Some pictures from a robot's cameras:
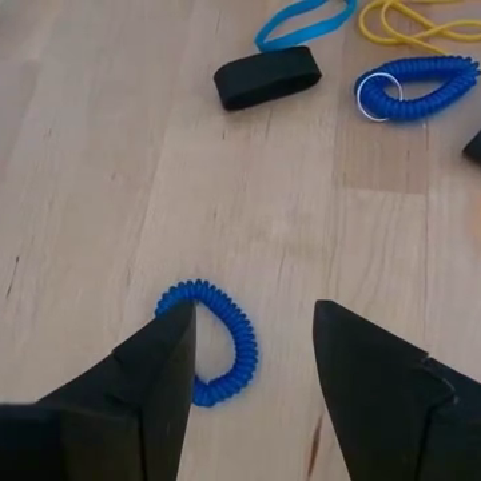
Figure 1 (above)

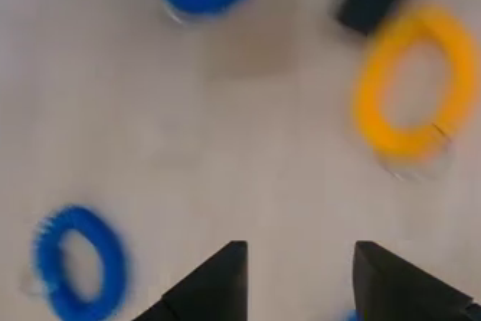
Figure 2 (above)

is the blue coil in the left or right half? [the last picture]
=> left
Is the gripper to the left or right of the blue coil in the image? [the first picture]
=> left
